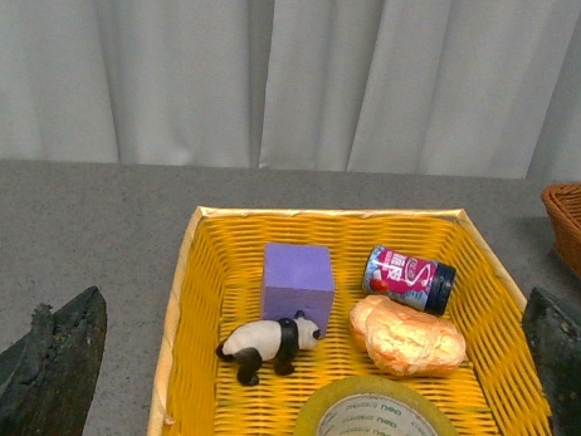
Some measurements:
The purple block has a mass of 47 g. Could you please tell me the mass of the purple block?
The purple block has a mass of 47 g.
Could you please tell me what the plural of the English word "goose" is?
The plural of "goose" is "geese".
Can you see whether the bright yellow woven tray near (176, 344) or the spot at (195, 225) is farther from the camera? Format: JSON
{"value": "spot at (195, 225)"}
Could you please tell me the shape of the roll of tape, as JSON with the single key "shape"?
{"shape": "ring"}
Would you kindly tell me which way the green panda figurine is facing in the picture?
The panda figurine is black and white rather than green, and it faces right.
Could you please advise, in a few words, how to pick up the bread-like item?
Gently, without squeezing it
